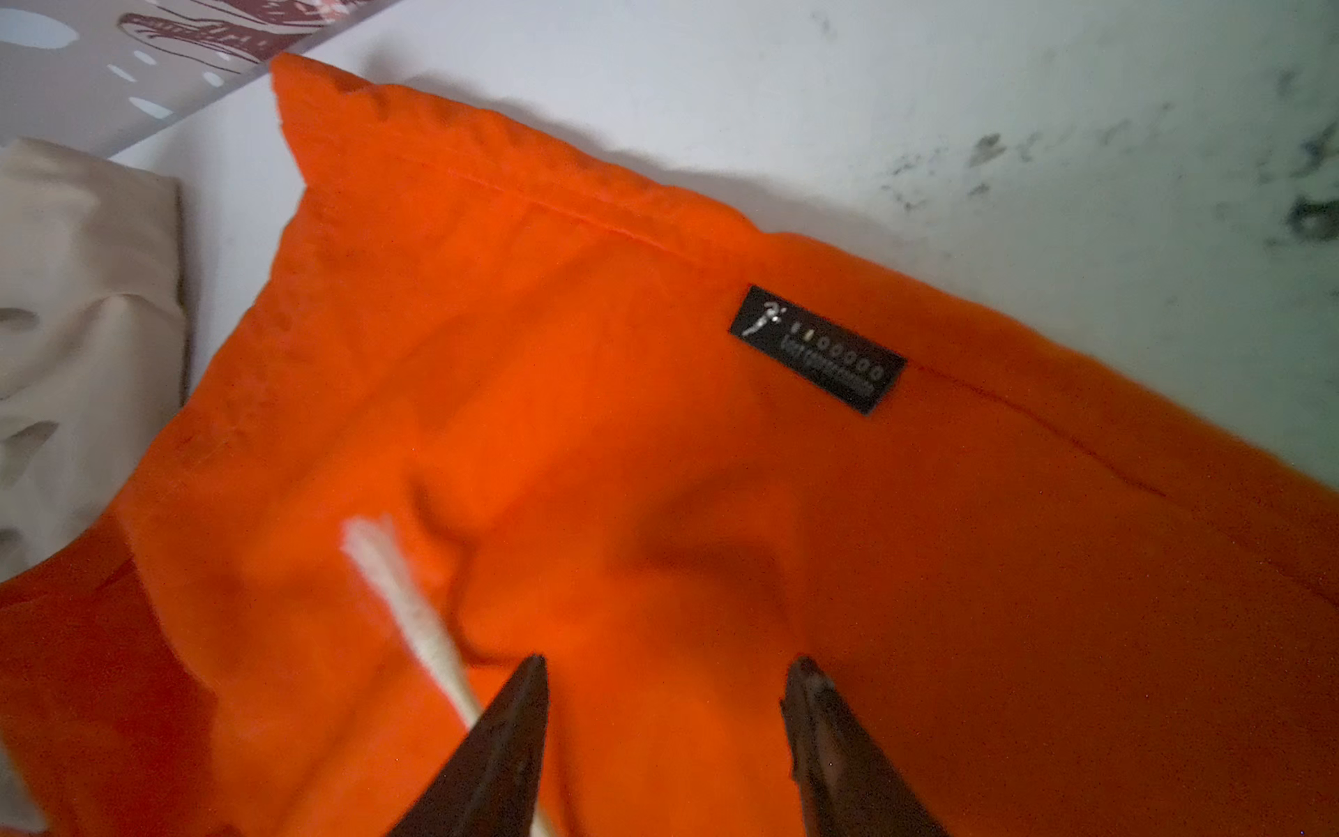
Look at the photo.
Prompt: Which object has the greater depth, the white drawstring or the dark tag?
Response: the white drawstring

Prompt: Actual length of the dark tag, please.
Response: 39 mm

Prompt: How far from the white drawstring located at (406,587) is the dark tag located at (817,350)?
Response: 136 mm

